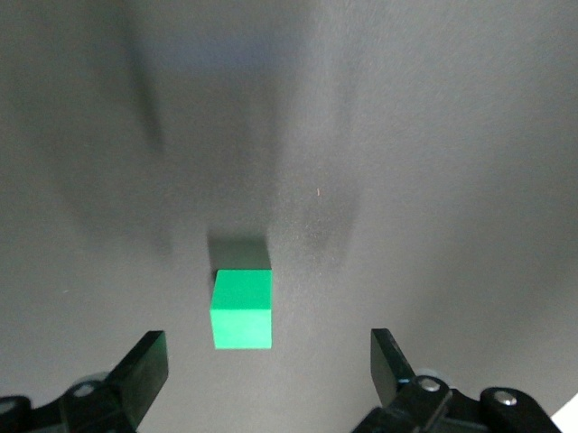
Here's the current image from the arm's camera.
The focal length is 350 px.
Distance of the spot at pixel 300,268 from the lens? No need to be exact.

about 224 millimeters

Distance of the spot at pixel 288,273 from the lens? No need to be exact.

about 226 millimeters

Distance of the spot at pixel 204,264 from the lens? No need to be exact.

about 220 millimeters

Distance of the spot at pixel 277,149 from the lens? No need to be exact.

about 179 millimeters

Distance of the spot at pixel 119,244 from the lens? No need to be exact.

about 209 millimeters

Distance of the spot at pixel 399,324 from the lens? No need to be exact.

about 257 millimeters

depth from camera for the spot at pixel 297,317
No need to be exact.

about 250 millimeters

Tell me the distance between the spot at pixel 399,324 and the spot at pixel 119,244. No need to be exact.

about 199 millimeters

